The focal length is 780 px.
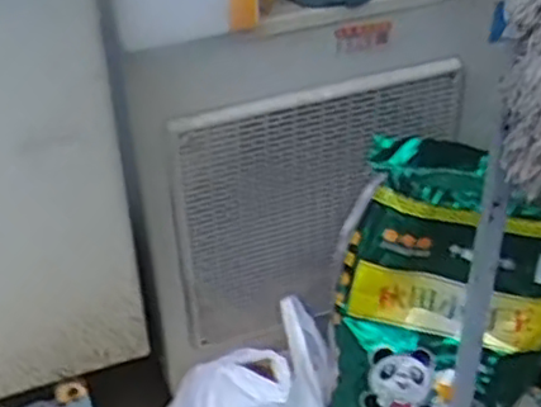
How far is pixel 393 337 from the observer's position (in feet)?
4.448

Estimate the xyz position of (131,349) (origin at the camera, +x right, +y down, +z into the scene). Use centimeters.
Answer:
(-23.7, 24.8, 132.5)

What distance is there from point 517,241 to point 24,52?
0.799 m

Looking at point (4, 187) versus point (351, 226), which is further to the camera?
point (351, 226)

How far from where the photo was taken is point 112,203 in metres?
1.167

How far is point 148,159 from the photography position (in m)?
1.245

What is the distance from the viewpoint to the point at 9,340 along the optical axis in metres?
1.207

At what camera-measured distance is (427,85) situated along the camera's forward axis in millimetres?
1397

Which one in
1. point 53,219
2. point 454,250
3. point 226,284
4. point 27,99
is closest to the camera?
point 27,99

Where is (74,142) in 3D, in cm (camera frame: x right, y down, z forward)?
(-27.2, -8.4, 107.3)

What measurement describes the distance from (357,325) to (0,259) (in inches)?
24.01

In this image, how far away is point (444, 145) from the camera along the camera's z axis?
4.588ft

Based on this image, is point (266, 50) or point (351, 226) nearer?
point (266, 50)

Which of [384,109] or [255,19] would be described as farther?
[384,109]

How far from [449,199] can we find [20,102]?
68.0 centimetres

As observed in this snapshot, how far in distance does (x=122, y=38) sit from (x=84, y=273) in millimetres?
358

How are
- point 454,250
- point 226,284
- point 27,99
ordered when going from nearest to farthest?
1. point 27,99
2. point 454,250
3. point 226,284

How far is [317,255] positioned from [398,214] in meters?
0.225

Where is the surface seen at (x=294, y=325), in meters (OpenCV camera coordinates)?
(0.046, 0.235, 1.518)

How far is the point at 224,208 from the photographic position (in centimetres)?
136.2

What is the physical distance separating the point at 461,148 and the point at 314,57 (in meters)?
0.332

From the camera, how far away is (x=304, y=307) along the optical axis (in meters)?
1.513

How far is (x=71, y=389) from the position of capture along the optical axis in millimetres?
1302
